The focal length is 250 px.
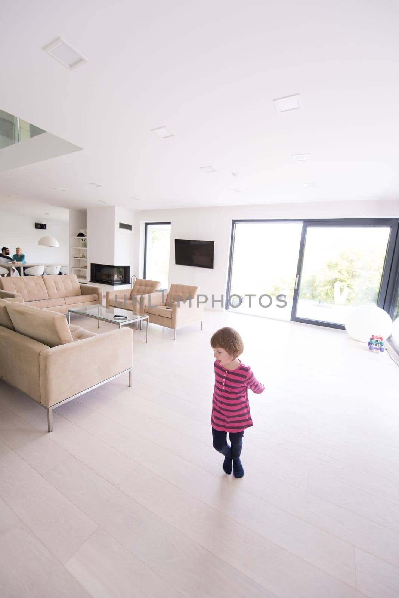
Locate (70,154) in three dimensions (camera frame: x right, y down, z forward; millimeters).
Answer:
(-1827, -2033, 3533)

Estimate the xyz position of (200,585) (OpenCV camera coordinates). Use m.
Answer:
(0.01, 1.27, 1.10)

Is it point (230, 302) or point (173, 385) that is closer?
point (173, 385)

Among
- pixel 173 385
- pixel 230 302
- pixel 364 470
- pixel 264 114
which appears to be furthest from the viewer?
pixel 230 302

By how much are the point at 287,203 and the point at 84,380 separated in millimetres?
5543

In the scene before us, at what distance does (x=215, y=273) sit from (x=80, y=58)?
5427 millimetres

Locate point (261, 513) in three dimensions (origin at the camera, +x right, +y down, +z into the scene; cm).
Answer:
(36, 124, 144)

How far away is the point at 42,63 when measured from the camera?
1800mm

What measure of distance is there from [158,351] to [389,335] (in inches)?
171

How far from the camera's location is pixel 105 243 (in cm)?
786

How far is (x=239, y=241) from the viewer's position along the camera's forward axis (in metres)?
6.84

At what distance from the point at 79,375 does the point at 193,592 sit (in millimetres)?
1574

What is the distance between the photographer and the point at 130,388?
2.69m

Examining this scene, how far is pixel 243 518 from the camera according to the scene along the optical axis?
1412mm

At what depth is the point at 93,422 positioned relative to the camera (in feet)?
6.97

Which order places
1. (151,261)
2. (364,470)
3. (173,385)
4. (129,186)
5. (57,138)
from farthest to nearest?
(151,261), (129,186), (57,138), (173,385), (364,470)

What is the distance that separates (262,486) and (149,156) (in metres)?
3.75

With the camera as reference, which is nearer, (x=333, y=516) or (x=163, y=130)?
(x=333, y=516)

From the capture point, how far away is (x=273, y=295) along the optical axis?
262 inches

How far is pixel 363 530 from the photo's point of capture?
1.38 meters

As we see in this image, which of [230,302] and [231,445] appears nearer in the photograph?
[231,445]

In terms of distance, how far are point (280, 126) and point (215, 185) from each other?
2.28 m

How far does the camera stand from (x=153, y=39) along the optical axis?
1.52 m
